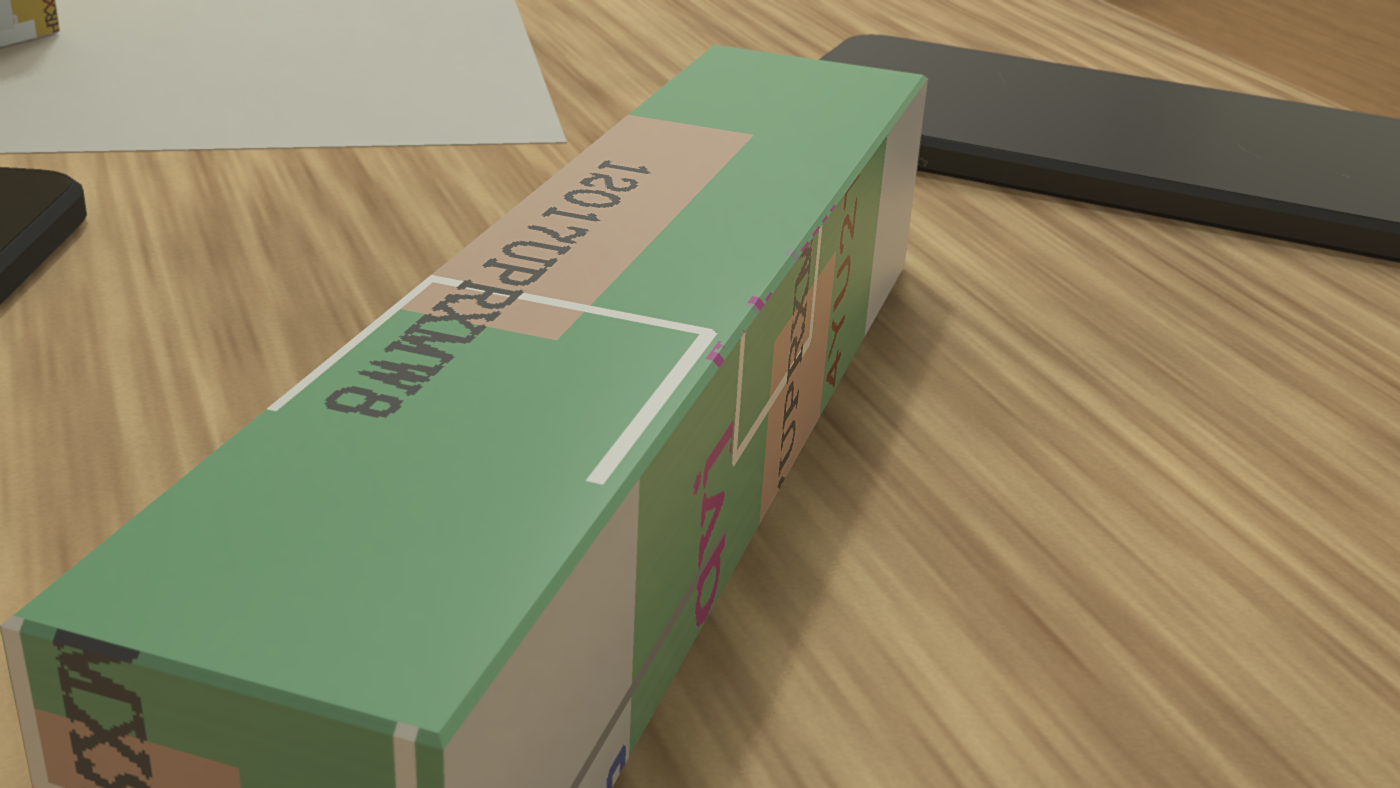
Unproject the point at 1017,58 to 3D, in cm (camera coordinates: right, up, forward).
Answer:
(8.1, 8.6, 40.2)

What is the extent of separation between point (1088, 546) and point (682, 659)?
64 mm

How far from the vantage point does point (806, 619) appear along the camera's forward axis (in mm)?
201

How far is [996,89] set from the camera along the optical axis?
377 mm

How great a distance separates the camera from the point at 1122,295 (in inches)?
11.61

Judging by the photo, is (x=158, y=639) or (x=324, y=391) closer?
(x=158, y=639)

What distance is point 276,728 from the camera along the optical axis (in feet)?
0.41

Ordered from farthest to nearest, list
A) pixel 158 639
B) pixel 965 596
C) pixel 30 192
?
pixel 30 192
pixel 965 596
pixel 158 639

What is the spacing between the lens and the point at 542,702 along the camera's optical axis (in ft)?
0.47

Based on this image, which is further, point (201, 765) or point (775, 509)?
point (775, 509)

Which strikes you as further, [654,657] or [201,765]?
[654,657]

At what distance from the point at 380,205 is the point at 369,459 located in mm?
168

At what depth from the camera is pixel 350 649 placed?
0.13 m

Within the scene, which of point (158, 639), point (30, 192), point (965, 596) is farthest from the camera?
point (30, 192)

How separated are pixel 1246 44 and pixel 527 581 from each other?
293.9 cm

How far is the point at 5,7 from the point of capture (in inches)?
15.29

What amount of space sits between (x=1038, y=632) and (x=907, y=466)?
1.65 inches

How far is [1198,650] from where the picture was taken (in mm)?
199

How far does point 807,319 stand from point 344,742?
114 mm

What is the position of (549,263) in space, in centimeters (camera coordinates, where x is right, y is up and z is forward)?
(-1.9, 1.7, 20.1)

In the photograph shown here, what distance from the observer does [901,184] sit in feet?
0.91

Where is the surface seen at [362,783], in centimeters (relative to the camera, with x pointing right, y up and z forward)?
(-2.7, -3.1, 12.6)

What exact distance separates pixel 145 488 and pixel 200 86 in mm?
181
